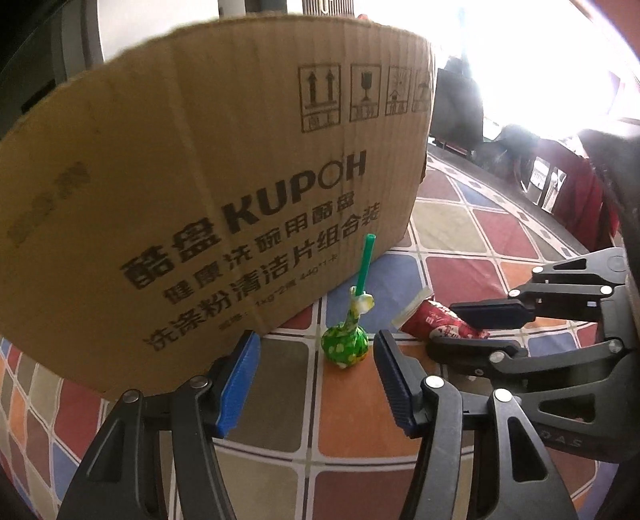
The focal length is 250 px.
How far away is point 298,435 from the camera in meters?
0.11

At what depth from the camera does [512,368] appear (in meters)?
0.07

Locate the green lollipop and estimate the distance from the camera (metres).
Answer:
[345, 344], 0.120 metres

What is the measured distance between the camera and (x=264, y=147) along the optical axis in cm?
6.7

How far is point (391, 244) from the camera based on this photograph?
17.7cm

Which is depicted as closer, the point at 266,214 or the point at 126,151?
the point at 126,151

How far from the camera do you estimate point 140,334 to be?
7.7cm

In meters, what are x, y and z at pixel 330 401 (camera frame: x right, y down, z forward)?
(0.007, 0.071, 0.122)

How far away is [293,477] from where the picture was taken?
0.10m

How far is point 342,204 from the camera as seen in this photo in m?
0.11

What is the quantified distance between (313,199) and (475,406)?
0.10 metres

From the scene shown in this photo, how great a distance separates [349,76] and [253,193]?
0.05 metres

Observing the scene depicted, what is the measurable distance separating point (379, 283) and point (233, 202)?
12.4cm

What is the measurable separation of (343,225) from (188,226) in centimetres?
7.5

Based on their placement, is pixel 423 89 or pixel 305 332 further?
pixel 305 332

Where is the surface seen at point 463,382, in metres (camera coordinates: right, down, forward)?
(0.090, 0.068, 0.120)

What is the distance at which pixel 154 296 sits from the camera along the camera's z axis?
72 millimetres

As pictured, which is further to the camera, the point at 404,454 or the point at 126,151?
the point at 404,454
